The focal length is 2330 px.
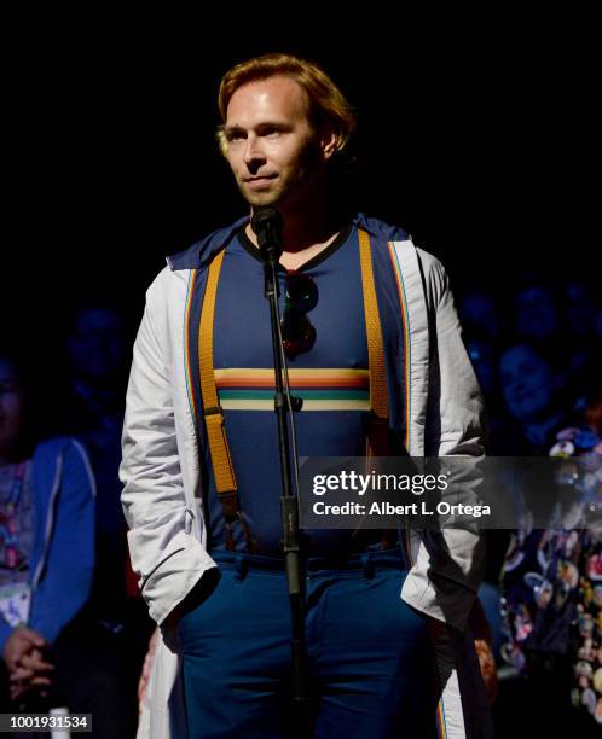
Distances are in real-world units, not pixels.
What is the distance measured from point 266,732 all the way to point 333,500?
46 cm

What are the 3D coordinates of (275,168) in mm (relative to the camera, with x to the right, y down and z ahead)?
(-50, -387, 4484)

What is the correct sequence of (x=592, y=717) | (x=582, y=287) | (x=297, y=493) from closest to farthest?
(x=297, y=493), (x=592, y=717), (x=582, y=287)

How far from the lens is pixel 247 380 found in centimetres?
435

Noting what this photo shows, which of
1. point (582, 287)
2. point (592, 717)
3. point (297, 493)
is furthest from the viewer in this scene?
point (582, 287)

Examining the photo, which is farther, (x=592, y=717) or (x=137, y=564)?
(x=592, y=717)

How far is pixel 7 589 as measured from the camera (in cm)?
712

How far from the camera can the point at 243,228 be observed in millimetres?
4746

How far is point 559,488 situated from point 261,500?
3.12 metres

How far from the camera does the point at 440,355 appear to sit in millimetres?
4508

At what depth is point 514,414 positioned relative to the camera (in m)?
8.09

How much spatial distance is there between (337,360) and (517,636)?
3228mm

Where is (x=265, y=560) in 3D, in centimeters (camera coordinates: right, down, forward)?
(-6, 35, 423)

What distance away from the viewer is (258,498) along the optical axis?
4316 millimetres

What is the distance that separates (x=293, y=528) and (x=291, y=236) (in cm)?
97

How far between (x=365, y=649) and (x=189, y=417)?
1.99 feet

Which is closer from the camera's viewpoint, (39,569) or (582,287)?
(39,569)

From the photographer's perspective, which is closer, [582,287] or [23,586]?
[23,586]

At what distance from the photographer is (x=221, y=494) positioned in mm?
4344

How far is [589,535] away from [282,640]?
3.10 metres

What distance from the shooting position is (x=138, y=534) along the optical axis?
4.41 m

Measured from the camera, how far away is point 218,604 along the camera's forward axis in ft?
13.8

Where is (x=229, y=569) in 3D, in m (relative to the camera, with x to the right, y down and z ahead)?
(-0.13, 0.37, 4.28)
